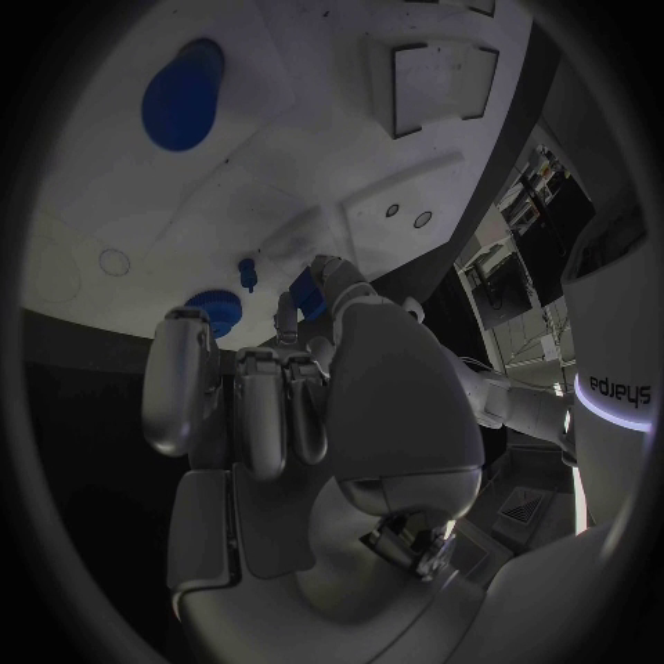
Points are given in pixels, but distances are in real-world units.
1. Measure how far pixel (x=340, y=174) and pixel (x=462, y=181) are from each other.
roughly 5.2 inches
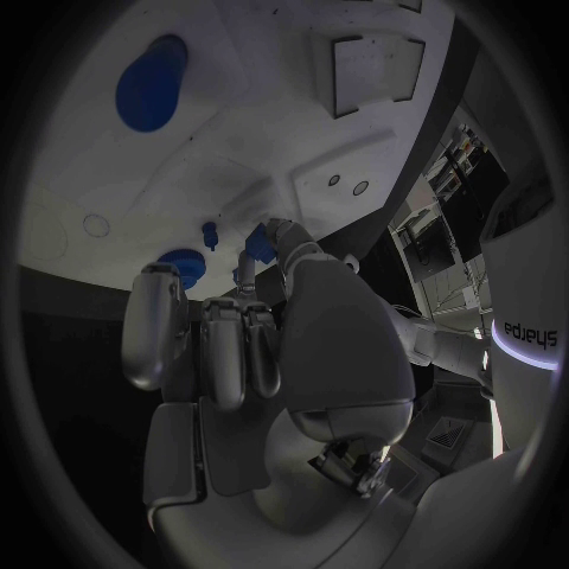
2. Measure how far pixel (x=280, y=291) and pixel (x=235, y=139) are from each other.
roughly 17.1 inches
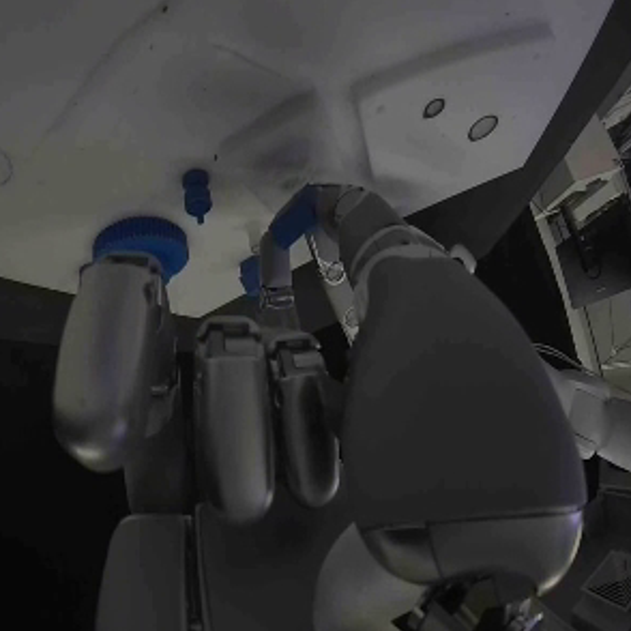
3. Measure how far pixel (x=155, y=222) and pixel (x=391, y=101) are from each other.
roughly 5.5 inches
